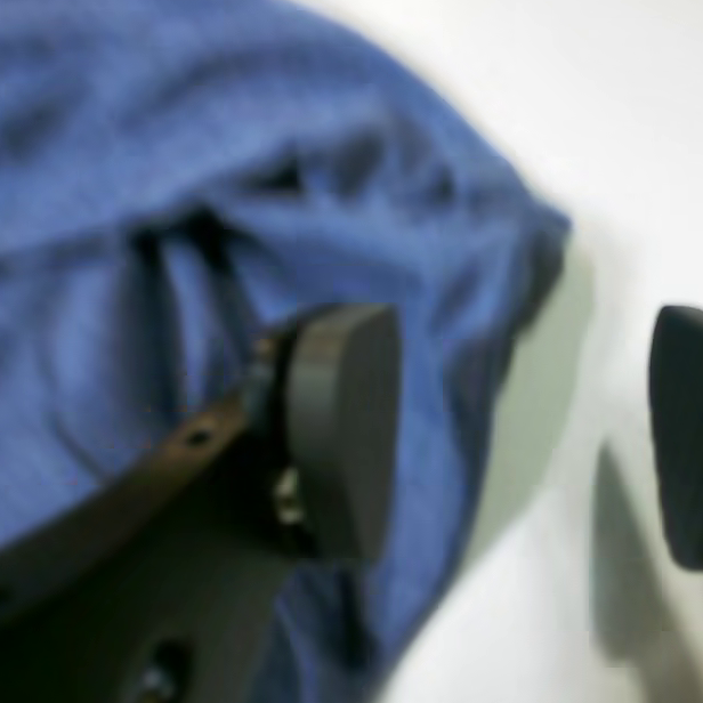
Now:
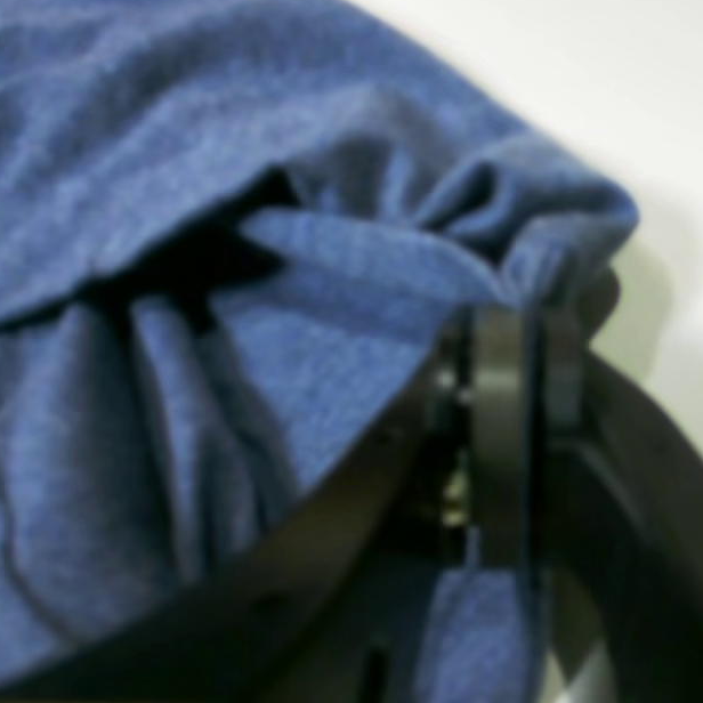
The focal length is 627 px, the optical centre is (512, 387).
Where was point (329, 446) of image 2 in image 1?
hidden
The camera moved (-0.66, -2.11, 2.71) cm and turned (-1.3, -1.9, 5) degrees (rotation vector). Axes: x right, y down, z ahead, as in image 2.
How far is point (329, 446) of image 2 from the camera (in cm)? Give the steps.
Match in image 1: hidden, so can't triangulate
Depth ≈ 12.0 cm
